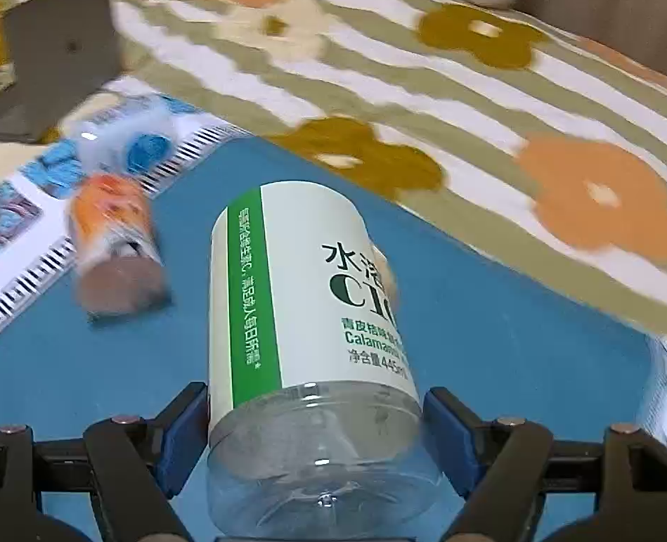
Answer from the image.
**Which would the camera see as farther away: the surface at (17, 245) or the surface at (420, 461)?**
The surface at (17, 245).

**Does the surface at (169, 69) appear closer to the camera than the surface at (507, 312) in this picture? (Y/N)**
N.

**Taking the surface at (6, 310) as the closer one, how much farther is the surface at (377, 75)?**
56.4cm.

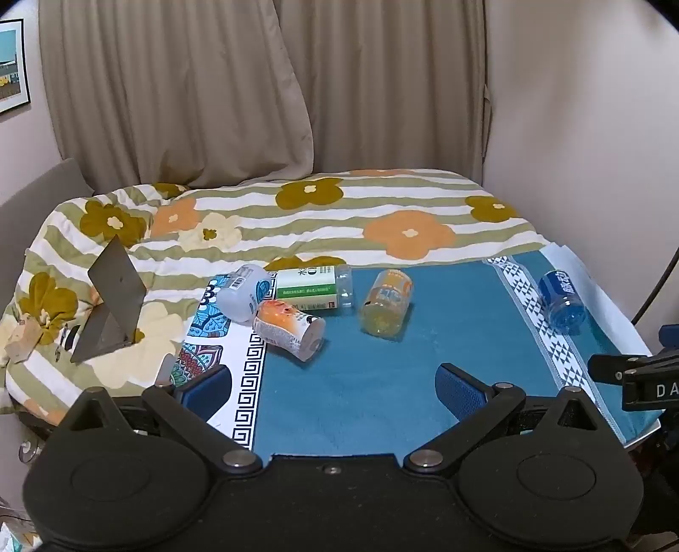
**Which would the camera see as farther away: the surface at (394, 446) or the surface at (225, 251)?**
The surface at (225, 251).

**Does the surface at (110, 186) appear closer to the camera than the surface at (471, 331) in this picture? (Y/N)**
N.

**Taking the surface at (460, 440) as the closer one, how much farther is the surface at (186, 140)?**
128.2cm.

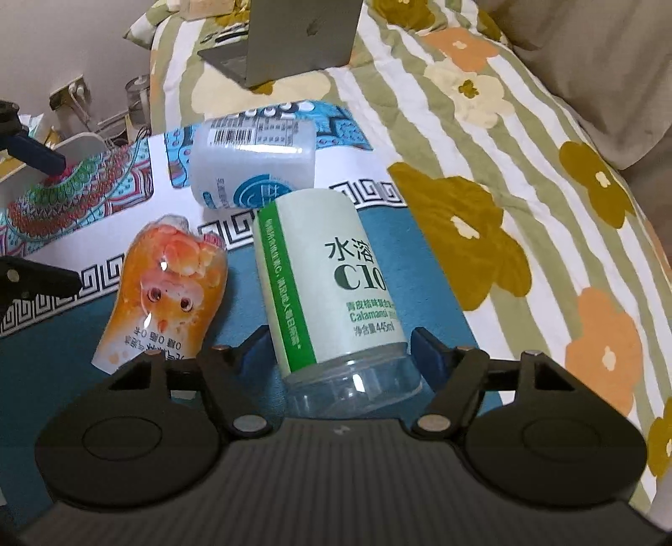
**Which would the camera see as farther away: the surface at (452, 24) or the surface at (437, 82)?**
The surface at (452, 24).

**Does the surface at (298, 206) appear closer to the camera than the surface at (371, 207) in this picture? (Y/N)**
Y.

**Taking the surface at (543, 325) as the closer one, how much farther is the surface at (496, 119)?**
21.0cm.

